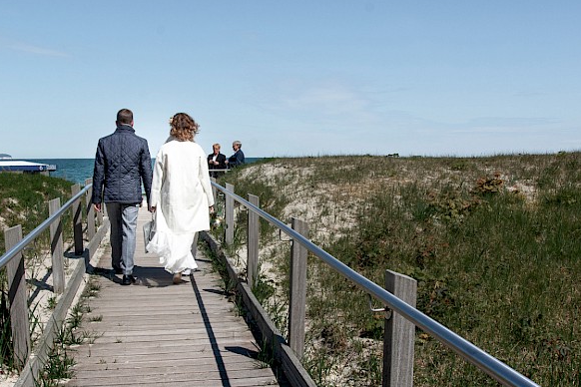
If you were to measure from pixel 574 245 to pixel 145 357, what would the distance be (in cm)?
595

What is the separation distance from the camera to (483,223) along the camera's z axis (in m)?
9.93

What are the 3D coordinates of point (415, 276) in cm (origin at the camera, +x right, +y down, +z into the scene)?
(139, 93, 699)

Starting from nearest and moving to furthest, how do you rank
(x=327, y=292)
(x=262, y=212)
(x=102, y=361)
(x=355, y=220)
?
(x=102, y=361)
(x=262, y=212)
(x=327, y=292)
(x=355, y=220)

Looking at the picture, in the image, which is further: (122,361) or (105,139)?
(105,139)

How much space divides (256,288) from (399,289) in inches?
170

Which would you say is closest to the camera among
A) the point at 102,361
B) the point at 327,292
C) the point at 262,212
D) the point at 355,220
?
the point at 102,361

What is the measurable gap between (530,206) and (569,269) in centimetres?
366

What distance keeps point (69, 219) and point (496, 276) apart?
7.55m

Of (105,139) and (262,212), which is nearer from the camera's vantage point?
(262,212)

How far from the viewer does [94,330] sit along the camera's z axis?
5951mm

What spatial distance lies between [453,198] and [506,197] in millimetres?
1263

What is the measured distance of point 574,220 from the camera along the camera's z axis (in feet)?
31.6

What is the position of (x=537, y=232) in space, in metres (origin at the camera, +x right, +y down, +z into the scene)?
(3.57, 0.58, 9.22)

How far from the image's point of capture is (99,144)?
766 cm

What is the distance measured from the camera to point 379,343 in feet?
20.4

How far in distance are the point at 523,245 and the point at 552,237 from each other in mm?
562

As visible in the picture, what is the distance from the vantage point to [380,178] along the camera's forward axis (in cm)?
1488

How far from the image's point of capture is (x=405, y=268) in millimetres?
7026

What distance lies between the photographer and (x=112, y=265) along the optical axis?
8.93 meters

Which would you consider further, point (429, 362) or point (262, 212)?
point (262, 212)

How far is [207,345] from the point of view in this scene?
18.4ft

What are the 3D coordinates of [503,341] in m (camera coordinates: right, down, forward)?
(1.87, 1.31, 5.54)
